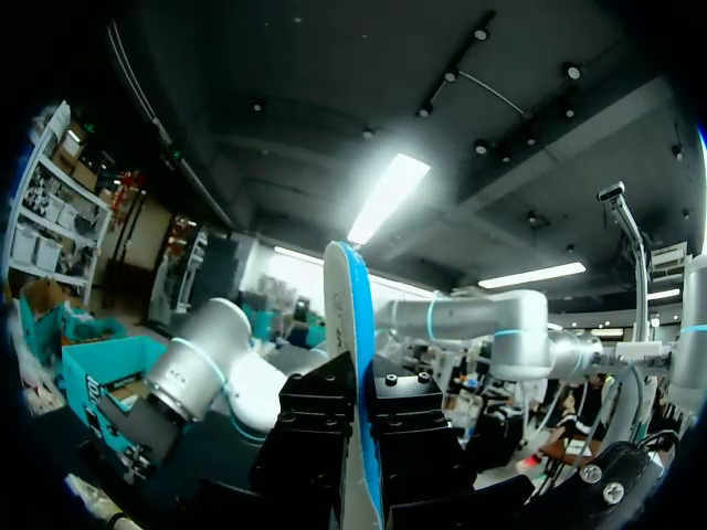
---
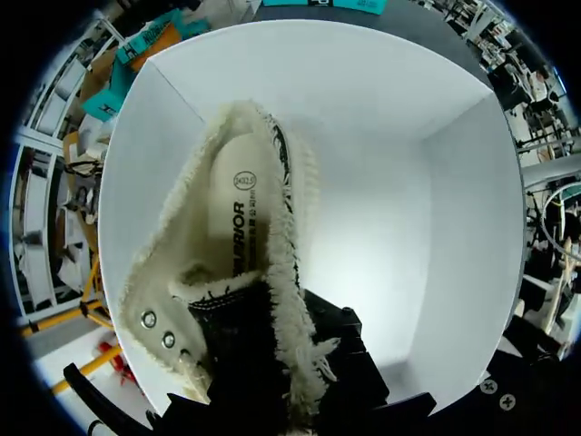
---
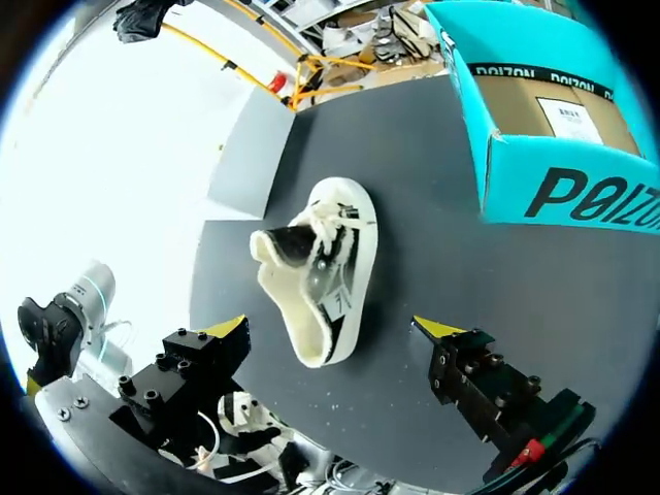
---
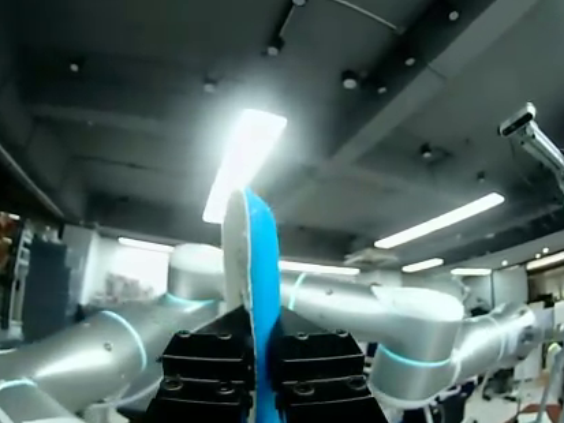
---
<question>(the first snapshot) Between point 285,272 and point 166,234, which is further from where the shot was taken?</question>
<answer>point 285,272</answer>
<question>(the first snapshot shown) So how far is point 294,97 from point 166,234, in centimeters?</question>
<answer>325 cm</answer>
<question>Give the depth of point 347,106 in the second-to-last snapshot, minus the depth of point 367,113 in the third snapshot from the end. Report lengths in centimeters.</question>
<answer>18 cm</answer>
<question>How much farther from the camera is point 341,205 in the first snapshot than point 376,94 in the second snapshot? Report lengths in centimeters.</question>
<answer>315 cm</answer>
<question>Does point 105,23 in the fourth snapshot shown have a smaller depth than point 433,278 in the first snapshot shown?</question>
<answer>yes</answer>
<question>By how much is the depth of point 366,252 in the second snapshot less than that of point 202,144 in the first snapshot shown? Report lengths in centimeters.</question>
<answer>208 cm</answer>
